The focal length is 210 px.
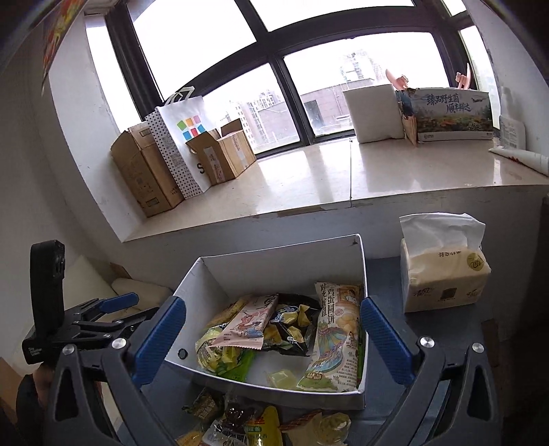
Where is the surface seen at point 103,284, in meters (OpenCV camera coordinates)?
(-1.011, 0.283, 0.963)

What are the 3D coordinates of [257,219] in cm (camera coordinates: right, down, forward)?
(-2.5, -3.6, 42.4)

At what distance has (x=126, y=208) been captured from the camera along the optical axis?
79.3 cm

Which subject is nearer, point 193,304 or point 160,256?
point 193,304

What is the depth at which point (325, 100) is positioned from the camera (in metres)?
0.694

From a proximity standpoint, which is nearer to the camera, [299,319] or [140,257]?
[299,319]

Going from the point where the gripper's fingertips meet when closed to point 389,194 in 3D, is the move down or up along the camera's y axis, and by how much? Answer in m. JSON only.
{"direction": "up", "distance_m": 0.107}

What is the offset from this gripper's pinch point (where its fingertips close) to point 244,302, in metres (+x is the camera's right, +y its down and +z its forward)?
(-0.048, 0.079, 0.237)

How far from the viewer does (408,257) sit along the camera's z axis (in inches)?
9.66

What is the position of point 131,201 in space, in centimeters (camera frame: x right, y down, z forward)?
(-64.7, -16.6, 81.8)

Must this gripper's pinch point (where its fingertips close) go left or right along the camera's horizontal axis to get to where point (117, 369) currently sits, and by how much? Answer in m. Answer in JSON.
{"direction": "left", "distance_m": 0.055}

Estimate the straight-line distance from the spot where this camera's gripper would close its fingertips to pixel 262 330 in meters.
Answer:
0.138

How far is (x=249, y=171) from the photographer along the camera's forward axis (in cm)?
75.6

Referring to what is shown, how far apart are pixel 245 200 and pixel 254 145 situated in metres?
0.529

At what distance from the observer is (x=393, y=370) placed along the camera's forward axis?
66 mm

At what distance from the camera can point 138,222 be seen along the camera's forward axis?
2.787 ft

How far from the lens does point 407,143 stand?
46.2 centimetres

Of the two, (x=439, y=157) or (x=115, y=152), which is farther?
(x=115, y=152)

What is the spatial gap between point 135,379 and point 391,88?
28.74 inches

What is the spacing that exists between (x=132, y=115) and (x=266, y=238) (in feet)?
3.507

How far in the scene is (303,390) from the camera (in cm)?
19.1

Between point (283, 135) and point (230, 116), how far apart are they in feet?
0.891

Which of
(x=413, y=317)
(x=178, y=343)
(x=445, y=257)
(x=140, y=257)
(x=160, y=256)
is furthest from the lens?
(x=140, y=257)

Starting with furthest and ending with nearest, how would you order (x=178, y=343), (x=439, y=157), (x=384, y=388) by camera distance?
1. (x=439, y=157)
2. (x=178, y=343)
3. (x=384, y=388)

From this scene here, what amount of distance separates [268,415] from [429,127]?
720mm

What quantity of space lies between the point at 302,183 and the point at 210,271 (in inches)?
11.00

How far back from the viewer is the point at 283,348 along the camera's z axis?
272 millimetres
